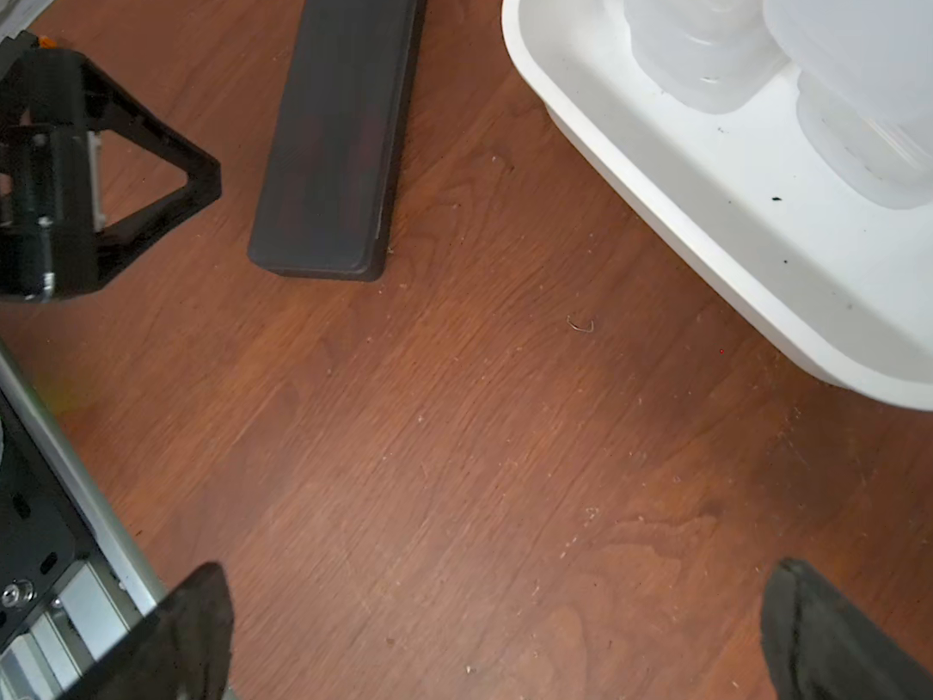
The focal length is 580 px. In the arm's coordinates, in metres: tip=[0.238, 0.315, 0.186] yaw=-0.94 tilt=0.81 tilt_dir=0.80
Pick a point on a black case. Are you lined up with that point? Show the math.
Black case: pixel (334, 159)
Where the gripper would land if lowered vertically: (571, 522)
Gap right in the image ≈ -0.127 m
Gap up in the image ≈ 0.174 m
Image right, in the arm's axes = (cos(yaw), sin(yaw)) = (cos(-0.94), sin(-0.94)) = (0.590, -0.808)
Image up, in the arm's axes = (-sin(yaw), cos(yaw)) = (0.808, 0.590)
Move = gap right × image right + gap up × image up = -0.127 × (0.590, -0.808) + 0.174 × (0.808, 0.590) = (0.066, 0.205) m
New position = tip + move = (0.238, 0.315) + (0.066, 0.205) = (0.304, 0.520) m
Length of the move = √(0.066² + 0.205²) = 0.215 m
Lined up (within 0.02 m)? 0.215 ≥ 0.02, so no
